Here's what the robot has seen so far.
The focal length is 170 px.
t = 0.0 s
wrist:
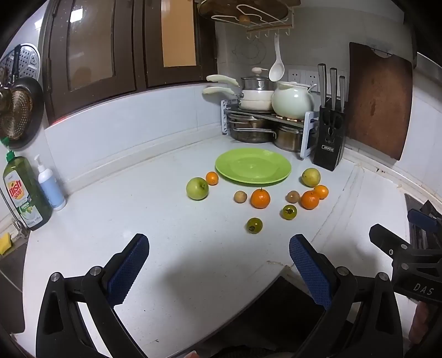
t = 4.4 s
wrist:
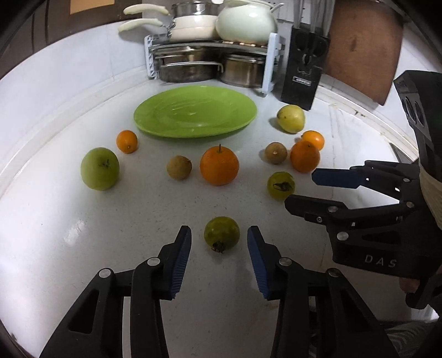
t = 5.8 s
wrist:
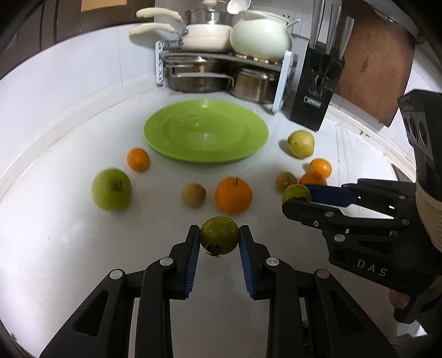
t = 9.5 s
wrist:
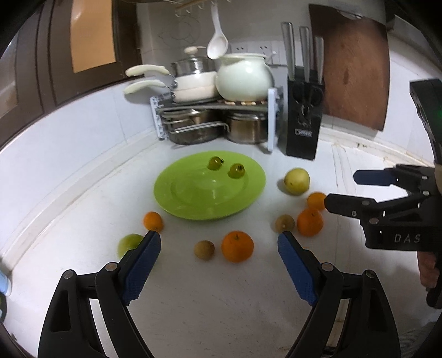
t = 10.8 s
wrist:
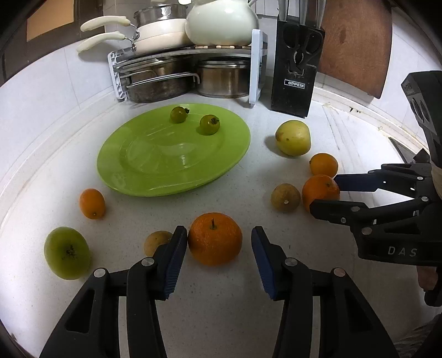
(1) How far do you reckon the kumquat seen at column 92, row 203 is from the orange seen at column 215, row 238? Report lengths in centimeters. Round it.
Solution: 13
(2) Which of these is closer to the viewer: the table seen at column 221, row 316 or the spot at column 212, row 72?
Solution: table seen at column 221, row 316
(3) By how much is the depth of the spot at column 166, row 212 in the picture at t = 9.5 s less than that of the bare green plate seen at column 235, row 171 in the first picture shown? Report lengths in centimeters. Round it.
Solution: 18
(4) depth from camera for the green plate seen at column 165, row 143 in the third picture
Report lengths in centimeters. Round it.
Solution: 24
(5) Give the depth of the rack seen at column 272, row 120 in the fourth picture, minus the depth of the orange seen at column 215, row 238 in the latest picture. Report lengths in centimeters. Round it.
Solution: 25
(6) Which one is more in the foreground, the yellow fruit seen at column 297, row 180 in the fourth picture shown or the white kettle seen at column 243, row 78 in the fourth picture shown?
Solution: yellow fruit
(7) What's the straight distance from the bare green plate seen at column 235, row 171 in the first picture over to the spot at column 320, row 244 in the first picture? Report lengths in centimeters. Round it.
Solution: 30
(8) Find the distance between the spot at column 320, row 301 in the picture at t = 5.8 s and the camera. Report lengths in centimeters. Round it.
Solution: 5
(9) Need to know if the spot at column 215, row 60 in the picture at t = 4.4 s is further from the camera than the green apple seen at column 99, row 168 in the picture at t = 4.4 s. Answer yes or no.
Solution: Yes
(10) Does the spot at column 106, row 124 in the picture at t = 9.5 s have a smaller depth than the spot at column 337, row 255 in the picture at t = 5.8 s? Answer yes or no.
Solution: No
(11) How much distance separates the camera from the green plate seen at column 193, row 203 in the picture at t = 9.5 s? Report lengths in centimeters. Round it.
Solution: 30
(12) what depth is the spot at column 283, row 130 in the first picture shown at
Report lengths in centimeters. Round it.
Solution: 57
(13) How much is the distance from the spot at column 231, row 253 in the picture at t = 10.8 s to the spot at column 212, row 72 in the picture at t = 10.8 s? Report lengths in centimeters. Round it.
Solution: 37
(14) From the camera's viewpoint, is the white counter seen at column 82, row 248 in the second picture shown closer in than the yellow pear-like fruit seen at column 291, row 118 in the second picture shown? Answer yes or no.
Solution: Yes
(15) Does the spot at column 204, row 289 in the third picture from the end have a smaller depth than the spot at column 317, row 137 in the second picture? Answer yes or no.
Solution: Yes
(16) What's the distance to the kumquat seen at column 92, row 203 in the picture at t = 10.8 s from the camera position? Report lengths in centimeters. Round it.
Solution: 14
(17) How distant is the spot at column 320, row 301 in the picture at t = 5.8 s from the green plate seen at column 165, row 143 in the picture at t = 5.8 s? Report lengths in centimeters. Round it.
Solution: 26
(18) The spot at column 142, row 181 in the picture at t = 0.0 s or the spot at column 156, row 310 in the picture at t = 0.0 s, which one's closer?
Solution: spot at column 156, row 310 in the picture at t = 0.0 s
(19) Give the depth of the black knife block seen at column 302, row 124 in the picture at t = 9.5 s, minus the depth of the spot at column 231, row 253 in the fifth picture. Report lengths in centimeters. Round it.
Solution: 25
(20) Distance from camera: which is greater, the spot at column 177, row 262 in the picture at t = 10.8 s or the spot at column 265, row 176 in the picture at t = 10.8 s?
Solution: spot at column 265, row 176 in the picture at t = 10.8 s
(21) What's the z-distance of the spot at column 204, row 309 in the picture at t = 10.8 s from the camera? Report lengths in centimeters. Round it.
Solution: 10
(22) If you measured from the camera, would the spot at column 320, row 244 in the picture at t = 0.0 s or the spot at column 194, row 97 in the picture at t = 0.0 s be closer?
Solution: spot at column 320, row 244 in the picture at t = 0.0 s
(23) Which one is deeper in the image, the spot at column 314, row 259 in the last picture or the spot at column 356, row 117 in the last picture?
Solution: spot at column 356, row 117 in the last picture
